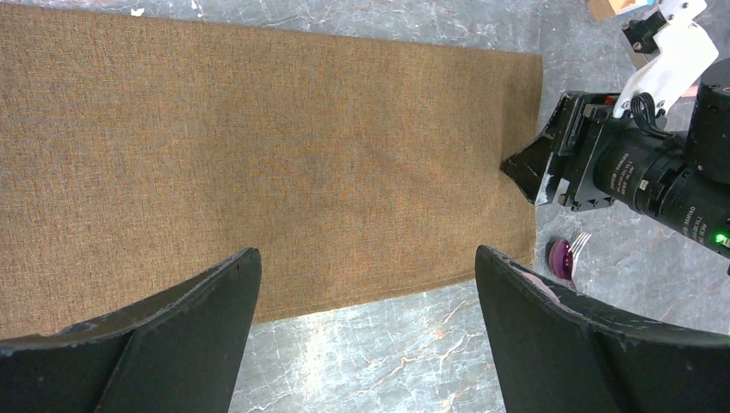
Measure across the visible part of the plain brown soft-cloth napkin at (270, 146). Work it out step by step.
Physical size: about 23.6 cm
Edge pixels: (270, 30), (270, 319)
Size in the image = 319 - 30 = 289 px
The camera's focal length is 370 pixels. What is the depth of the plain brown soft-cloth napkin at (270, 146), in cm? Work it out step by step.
Distance = focal length * physical size / size in the image = 370 * 23.6 / 289 = 30.2 cm
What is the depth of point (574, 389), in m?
0.08
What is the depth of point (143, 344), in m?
0.07
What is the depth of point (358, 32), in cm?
32.3
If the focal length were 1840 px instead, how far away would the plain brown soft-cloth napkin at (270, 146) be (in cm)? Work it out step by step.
Distance = focal length * physical size / size in the image = 1840 * 23.6 / 289 = 150.3 cm
